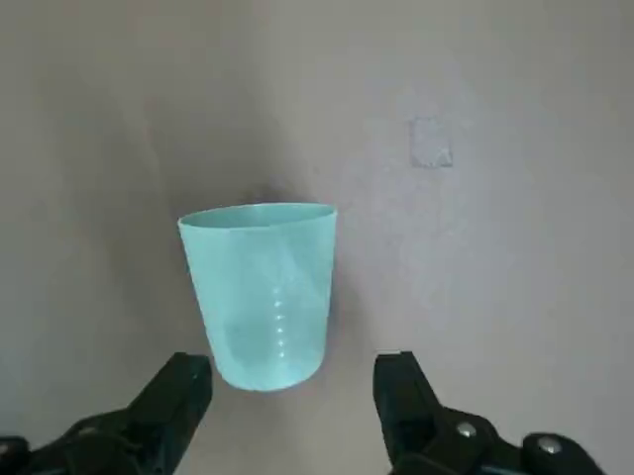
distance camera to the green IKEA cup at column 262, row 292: 15.9 centimetres
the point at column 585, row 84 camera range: 21.8 centimetres
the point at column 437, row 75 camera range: 21.6 centimetres
